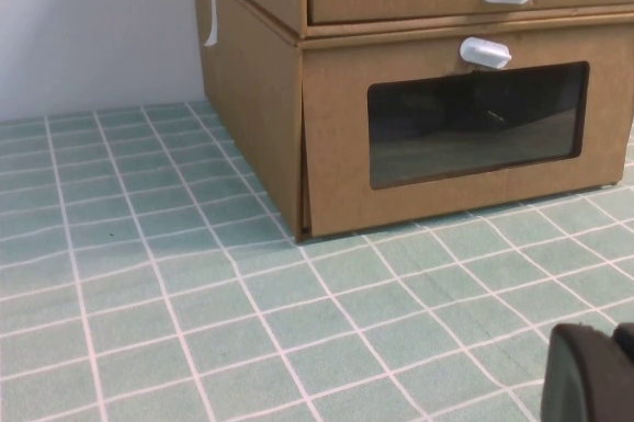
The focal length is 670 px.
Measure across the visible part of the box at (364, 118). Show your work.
Actual size: about 39.2 cm
Opposite edges: (214, 108), (627, 136)
Size in the image = sqrt((627 - 214)^2 + (136 - 108)^2) = 414 px
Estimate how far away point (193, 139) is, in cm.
64.2
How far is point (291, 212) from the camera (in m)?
0.483
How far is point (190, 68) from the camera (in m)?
0.736
